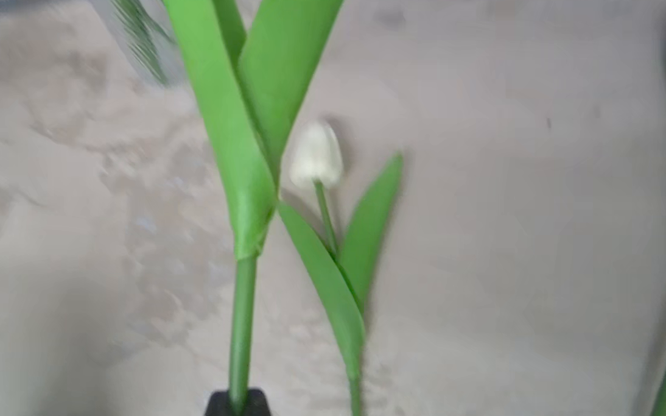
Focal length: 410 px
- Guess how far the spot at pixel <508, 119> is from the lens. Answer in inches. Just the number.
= 11.3
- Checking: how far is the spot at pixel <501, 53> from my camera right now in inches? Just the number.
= 12.1
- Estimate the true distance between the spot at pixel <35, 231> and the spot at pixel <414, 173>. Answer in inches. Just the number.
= 11.8
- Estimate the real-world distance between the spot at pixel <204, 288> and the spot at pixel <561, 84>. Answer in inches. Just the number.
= 10.1
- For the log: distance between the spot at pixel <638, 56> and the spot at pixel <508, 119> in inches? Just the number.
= 3.2
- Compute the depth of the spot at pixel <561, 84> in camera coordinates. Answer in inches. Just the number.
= 11.6
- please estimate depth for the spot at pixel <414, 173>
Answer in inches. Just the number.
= 11.0
